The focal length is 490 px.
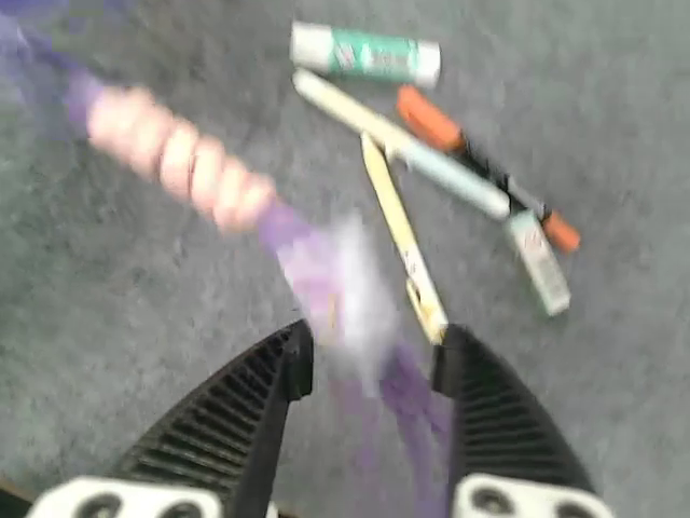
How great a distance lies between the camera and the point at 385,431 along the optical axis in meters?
0.288

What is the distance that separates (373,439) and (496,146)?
0.618 ft

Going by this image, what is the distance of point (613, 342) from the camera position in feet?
0.995

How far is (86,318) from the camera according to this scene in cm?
26.6

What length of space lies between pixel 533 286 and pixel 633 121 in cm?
12.2

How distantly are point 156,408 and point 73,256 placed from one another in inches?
3.71

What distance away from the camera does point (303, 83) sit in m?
0.271

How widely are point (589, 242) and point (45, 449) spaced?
0.333 metres

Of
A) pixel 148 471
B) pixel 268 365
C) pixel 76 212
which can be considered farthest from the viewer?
pixel 76 212

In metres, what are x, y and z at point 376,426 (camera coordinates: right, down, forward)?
(0.022, 0.101, 0.287)

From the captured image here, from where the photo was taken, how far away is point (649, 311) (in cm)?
30.6

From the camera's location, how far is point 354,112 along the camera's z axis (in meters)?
0.270

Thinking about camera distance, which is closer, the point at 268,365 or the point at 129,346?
the point at 268,365

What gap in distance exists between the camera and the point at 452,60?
11.47 inches

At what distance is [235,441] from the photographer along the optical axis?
91mm

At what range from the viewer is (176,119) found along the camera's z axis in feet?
0.885

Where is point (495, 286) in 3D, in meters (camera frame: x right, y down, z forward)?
(0.094, 0.020, 0.295)

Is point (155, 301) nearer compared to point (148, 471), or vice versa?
point (148, 471)

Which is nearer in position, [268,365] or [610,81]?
[268,365]

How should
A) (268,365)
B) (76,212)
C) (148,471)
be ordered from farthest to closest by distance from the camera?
(76,212), (268,365), (148,471)

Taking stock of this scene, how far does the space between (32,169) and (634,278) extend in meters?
0.353

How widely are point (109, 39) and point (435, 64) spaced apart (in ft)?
0.583

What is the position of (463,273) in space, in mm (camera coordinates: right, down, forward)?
(74, 12, 292)
